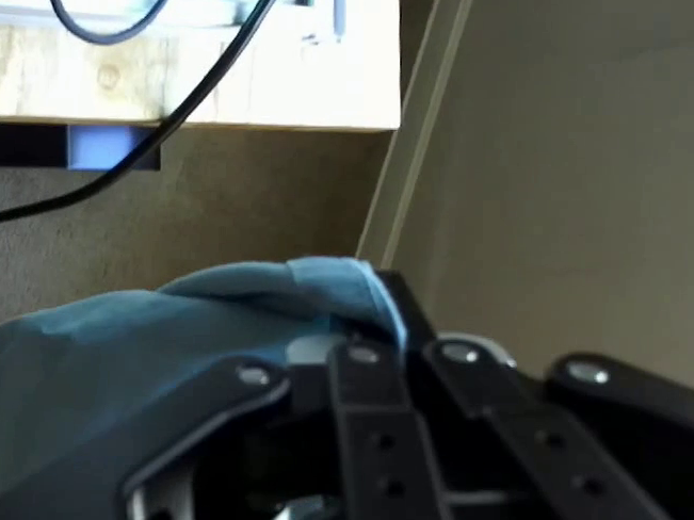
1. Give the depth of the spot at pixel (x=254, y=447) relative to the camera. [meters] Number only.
0.118
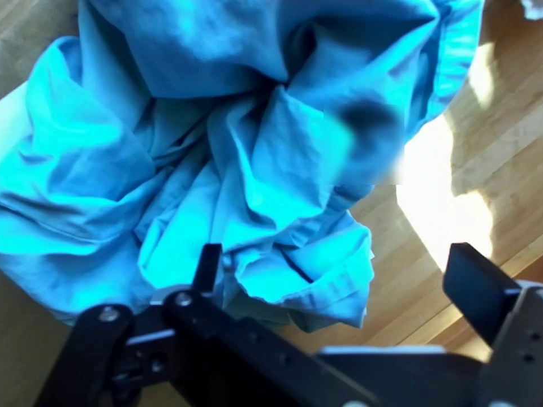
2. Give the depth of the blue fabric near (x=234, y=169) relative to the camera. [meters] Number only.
0.206
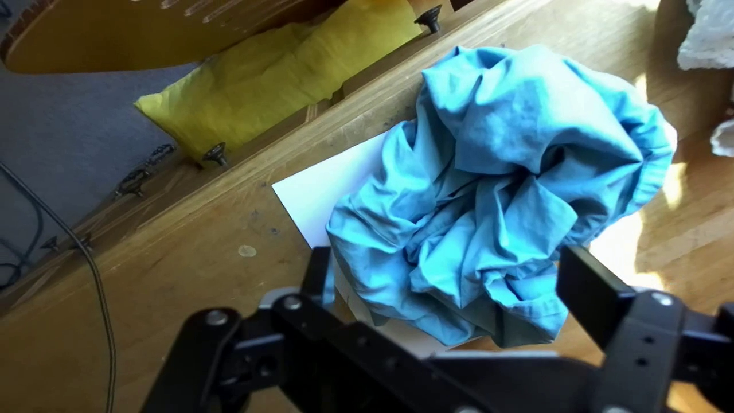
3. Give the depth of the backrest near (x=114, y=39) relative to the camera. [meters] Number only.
0.370
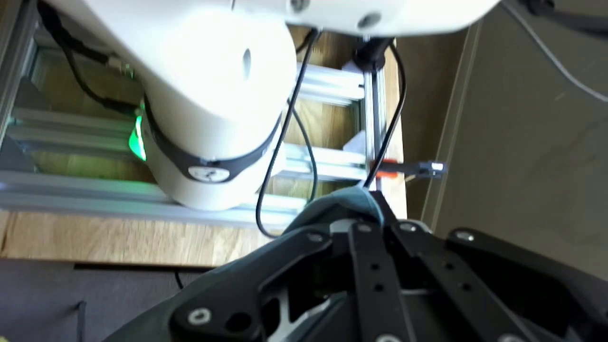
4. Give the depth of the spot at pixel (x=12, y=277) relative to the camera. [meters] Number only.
0.995
